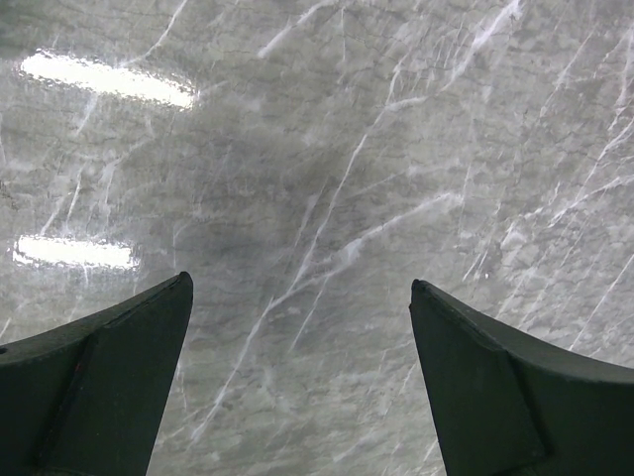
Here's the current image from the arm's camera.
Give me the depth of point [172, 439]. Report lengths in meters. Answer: 0.254 m
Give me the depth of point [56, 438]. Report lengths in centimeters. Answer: 7.4 cm
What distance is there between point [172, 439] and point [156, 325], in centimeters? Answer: 18.0 cm
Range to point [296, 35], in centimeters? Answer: 21.5 cm
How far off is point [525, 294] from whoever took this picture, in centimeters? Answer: 32.3 cm
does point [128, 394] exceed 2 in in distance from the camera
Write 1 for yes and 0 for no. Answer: 1
